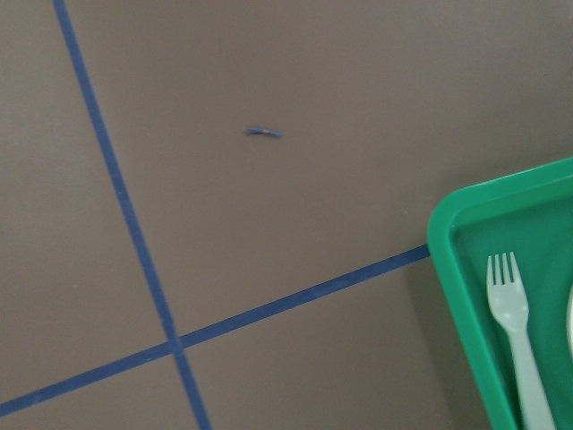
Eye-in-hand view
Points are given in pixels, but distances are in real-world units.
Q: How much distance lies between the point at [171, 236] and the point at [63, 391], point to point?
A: 15.7 cm.
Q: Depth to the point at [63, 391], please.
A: 34.8 cm.
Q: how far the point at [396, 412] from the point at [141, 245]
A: 24.5 cm.
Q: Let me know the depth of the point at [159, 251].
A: 35.1 cm.
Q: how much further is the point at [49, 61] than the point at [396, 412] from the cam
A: 5.6 cm.
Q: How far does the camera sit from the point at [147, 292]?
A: 34.9 cm.
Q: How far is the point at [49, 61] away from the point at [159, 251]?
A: 20.4 cm.
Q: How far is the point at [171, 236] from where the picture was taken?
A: 35.2 cm.
